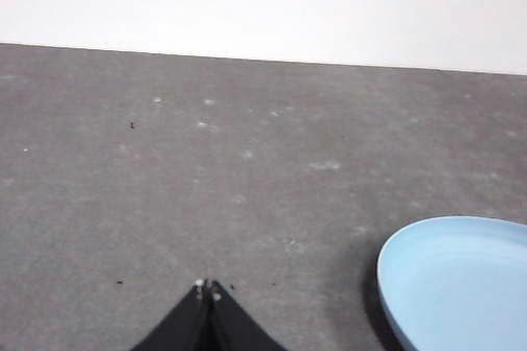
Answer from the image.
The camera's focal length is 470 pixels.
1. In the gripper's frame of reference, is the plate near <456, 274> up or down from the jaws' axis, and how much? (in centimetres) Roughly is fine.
The gripper should go 9 centimetres down.
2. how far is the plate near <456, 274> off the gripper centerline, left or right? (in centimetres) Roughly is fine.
From here, 17 centimetres right.
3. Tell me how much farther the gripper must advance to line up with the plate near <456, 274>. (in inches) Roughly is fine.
Looks like 7 inches.
